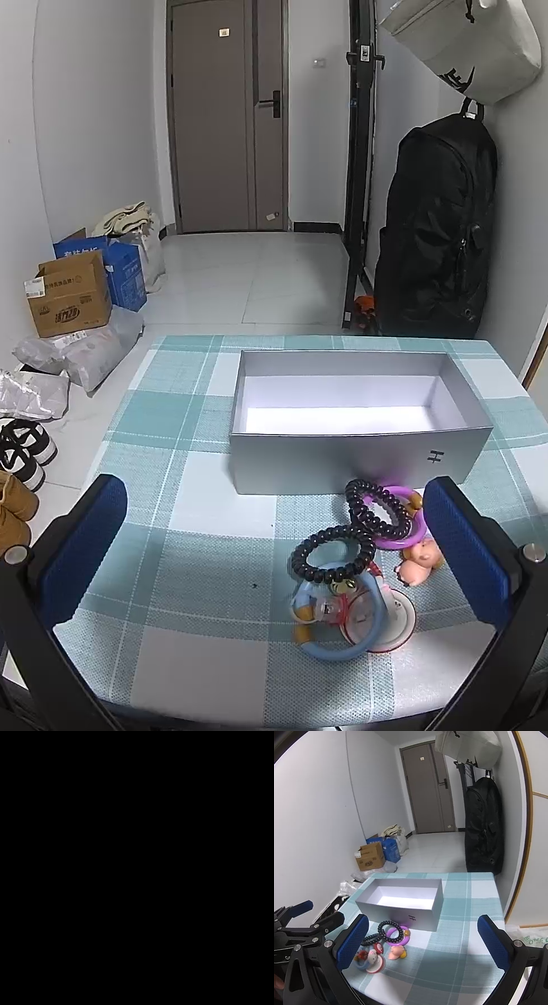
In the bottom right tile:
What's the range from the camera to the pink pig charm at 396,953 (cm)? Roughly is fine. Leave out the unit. 19
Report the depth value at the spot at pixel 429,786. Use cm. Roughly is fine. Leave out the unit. 212
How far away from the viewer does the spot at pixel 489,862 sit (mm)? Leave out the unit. 429
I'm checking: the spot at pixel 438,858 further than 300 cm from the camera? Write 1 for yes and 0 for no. 0
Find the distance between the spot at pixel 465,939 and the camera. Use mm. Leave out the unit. 194
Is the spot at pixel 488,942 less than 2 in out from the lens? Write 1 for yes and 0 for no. 0
